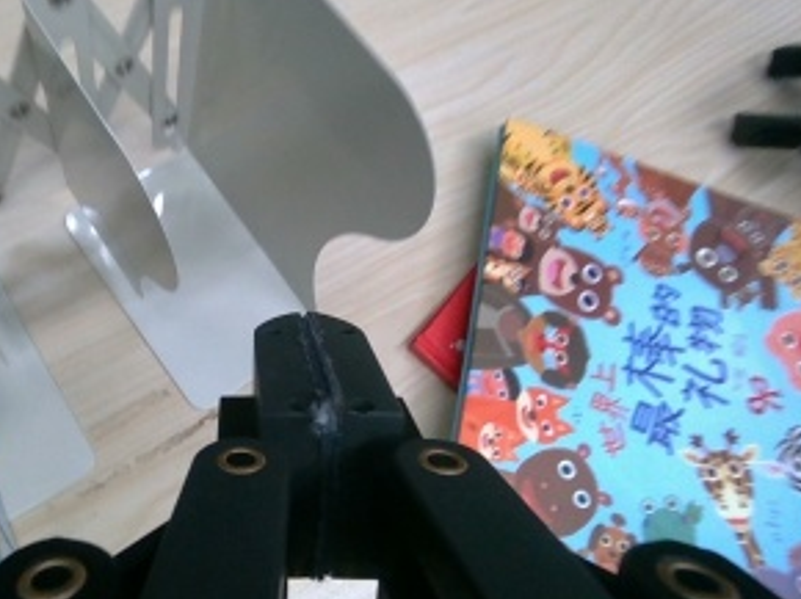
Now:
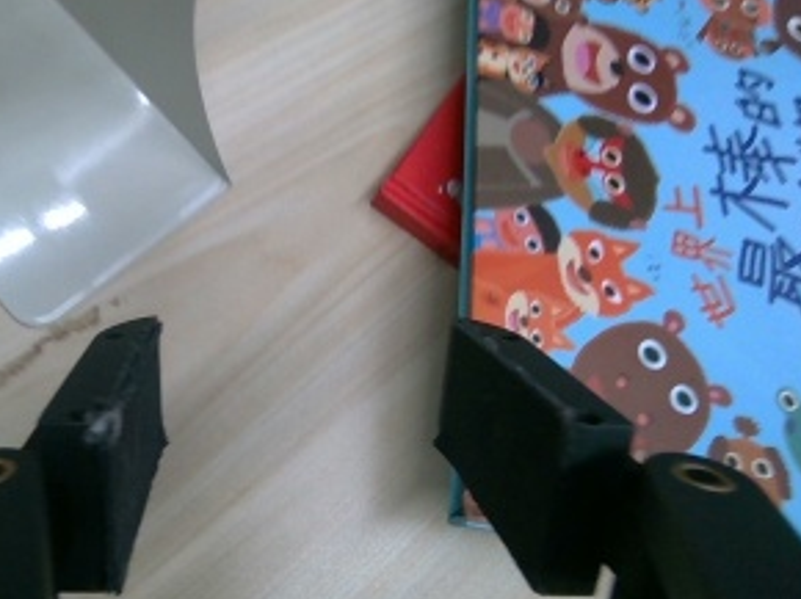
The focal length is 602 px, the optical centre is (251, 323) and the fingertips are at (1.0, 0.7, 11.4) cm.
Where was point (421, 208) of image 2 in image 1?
[437, 355]
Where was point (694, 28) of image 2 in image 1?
[631, 253]
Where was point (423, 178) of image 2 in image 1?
[442, 336]
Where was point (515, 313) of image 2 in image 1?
[485, 436]
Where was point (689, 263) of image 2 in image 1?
[600, 414]
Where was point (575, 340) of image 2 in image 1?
[520, 456]
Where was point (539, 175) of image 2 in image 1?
[513, 349]
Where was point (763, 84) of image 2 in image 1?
[672, 295]
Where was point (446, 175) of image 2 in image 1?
[456, 336]
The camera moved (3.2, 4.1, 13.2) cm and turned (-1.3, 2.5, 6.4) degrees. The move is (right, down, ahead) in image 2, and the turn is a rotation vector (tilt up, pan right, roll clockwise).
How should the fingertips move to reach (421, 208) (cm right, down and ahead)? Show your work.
Same point in image 1: (437, 355)
Lens distortion: small
Corrected for the turn = (437, 355) rotated by (1.3, -2.5, -6.4) degrees = (410, 322)
Parallax in y = 322 − 208 = 114 px
Pixels from centre = 322 − 323 = -1 px
Depth = (focal length × move down − pixels from centre × move ahead) ÷ parallax = (602 × 4.1 − (-1) × 13.2) ÷ 114 = (2468.2 − (-13.2)) ÷ 114 = 2481.4 ÷ 114 = 21.8 cm
Right of the camera = (x − centre x) × depth ÷ focal length = (421 − 251) × 21.8 ÷ 602 = 6.2 cm
Down from the camera = (y − centre y) × depth ÷ focal length = (208 − 323) × 21.8 ÷ 602 = -4.2 cm
Offset = (right, down, depth) − fingertips = (6.2, -4.2, 21.8) − (1.0, 0.7, 11.4) = (5.2, -4.9, 10.4) cm
If I closed now, would that point be between the fingertips? no
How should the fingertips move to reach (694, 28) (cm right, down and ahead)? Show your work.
Same point in image 1: (631, 253)
Lens distortion: small
Corrected for the turn = (631, 253) rotated by (1.3, -2.5, -6.4) degrees = (586, 202)
Parallax in y = 202 − 28 = 174 px
Pixels from centre = 202 − 323 = -121 px
Depth = (focal length × move down − pixels from centre × move ahead) ÷ parallax = (602 × 4.1 − (-121) × 13.2) ÷ 174 = (2468.2 − (-1597.2)) ÷ 174 = 4065.4 ÷ 174 = 23.4 cm
Right of the camera ≈ 17.5 cm
Down from the camera ≈ -11.6 cm
Offset = (right, down, depth) − fingertips = (17.5, -11.6, 23.4) − (1.0, 0.7, 11.4) = (16.5, -12.3, 12.0) cm
If I closed now, would that point be between the fingertips? no
